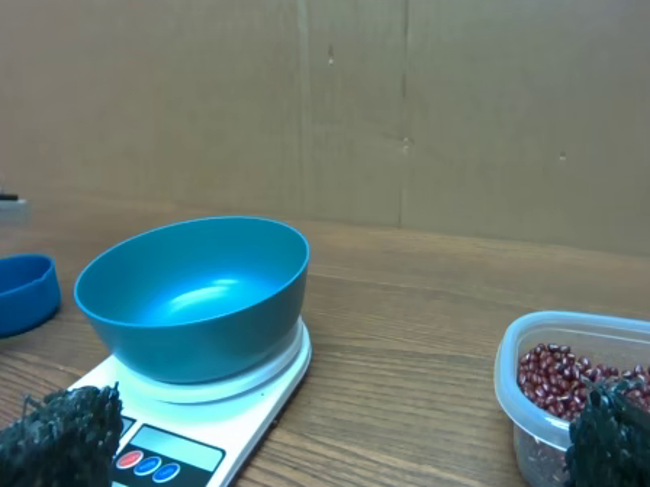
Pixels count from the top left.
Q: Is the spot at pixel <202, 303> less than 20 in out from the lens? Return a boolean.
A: True
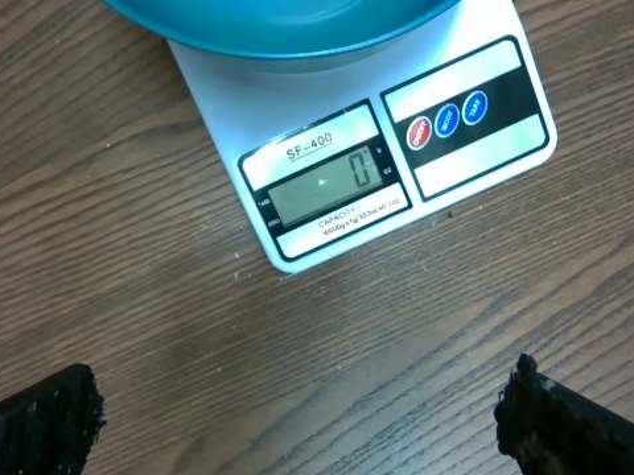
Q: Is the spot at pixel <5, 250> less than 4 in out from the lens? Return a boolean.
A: False
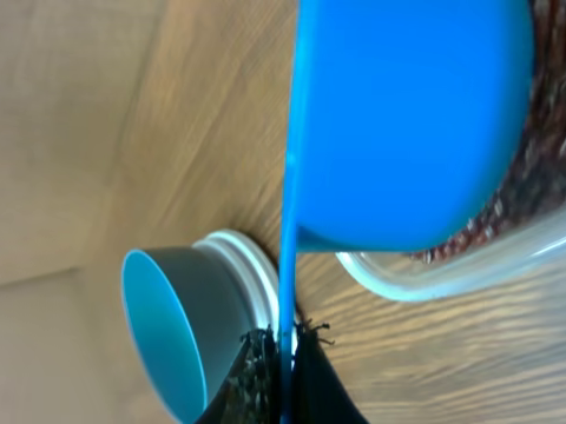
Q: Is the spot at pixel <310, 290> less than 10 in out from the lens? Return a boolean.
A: False
